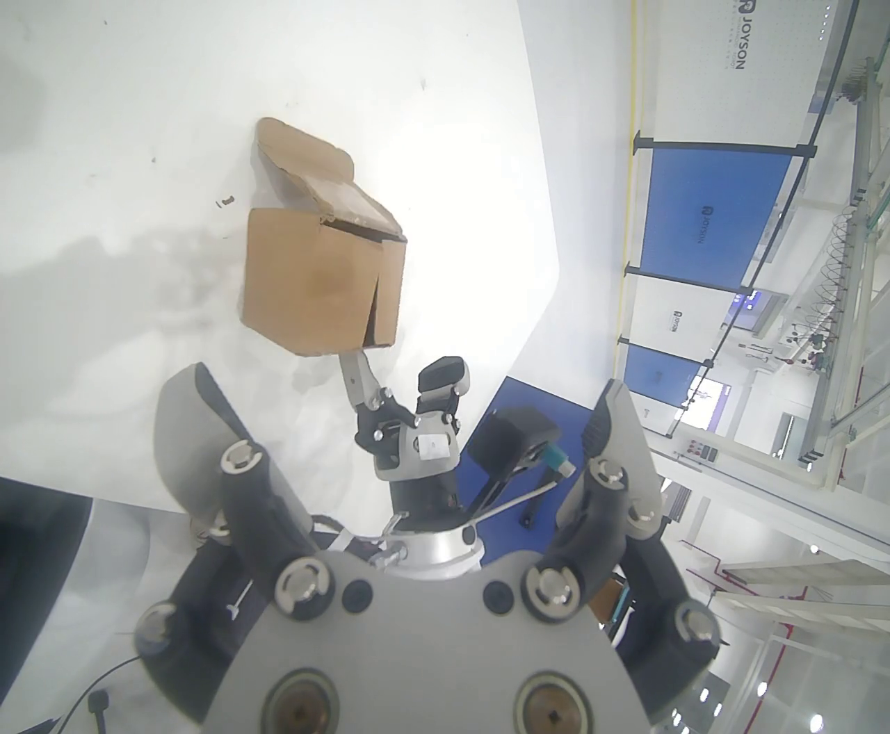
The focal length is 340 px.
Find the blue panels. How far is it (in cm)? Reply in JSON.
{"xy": [697, 207], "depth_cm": 270.0}
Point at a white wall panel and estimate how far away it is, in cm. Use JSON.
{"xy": [737, 42], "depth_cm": 173.4}
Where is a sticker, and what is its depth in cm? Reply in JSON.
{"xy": [432, 445], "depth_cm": 27.2}
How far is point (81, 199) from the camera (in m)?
0.16
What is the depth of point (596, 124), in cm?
205.7
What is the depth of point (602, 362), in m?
4.61
